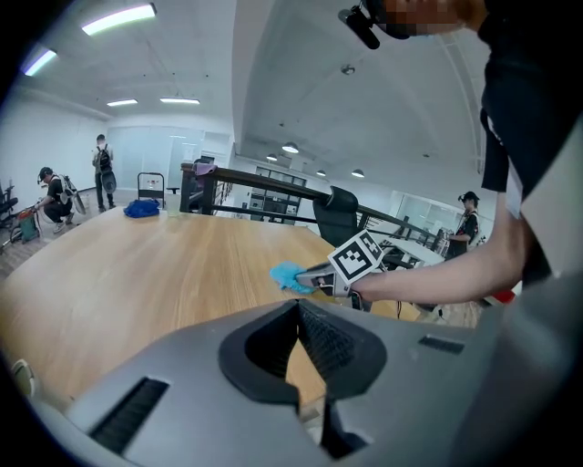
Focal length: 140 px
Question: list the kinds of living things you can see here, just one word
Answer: people

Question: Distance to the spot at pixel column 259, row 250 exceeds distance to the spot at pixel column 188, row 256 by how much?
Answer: Approx. 156 millimetres.

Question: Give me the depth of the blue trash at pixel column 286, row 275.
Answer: Approx. 343 millimetres.

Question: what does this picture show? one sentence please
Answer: a wide view of a bright office-like room where an arm with a black and white marker at the wrist reaches toward a light blue cloth on a wooden table, with a few others in the background.

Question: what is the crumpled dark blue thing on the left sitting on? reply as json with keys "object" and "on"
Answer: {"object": "crumpled dark blue thing", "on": "wooden table"}

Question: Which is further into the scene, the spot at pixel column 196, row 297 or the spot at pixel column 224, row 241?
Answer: The spot at pixel column 224, row 241.

